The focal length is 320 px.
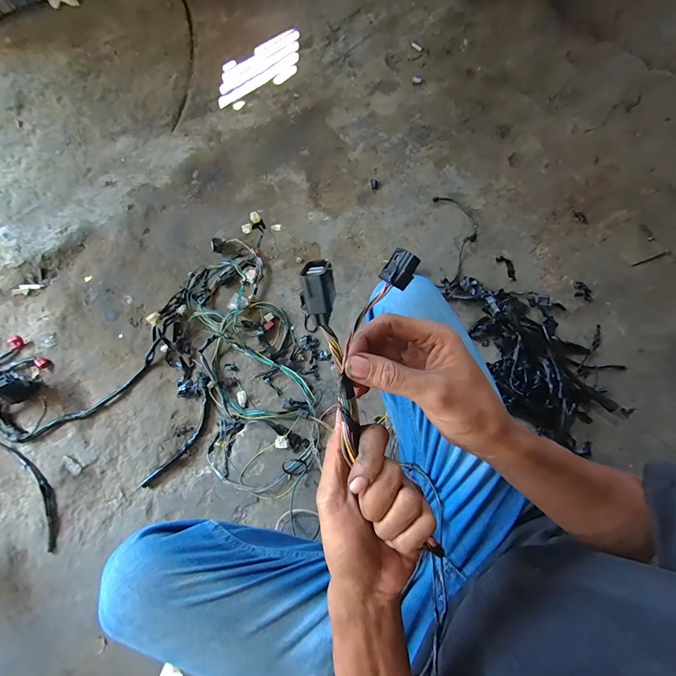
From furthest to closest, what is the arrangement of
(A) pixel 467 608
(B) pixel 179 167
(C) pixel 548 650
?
(B) pixel 179 167, (A) pixel 467 608, (C) pixel 548 650

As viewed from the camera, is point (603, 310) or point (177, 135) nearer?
point (603, 310)

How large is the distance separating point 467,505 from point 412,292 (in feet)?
0.986

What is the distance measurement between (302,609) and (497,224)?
3.053 feet

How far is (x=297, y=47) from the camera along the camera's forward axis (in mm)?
1066

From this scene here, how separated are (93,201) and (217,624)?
1.043m

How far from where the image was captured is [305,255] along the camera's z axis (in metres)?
0.874

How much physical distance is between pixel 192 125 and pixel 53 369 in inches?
30.78

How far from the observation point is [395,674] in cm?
25.6

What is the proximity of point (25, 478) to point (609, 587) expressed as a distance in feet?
3.397

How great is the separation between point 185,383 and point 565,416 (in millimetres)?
873

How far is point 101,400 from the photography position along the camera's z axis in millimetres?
775

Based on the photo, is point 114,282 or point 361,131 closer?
point 114,282

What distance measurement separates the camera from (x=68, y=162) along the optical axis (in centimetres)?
93.0

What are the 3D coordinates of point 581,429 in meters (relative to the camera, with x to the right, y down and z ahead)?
(0.556, 0.209, 0.740)

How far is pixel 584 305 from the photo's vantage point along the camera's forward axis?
2.699ft

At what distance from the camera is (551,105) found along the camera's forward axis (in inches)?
38.91

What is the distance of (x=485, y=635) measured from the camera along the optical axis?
12.28 inches

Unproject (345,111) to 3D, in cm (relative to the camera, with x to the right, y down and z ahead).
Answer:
(2.2, -70.8, 101.3)

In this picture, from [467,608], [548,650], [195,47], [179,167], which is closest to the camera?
[548,650]

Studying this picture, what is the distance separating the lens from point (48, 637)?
0.610 m

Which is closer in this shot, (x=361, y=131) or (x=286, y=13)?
(x=361, y=131)

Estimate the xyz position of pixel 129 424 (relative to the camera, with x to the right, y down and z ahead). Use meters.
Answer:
(-0.486, 0.202, 0.756)
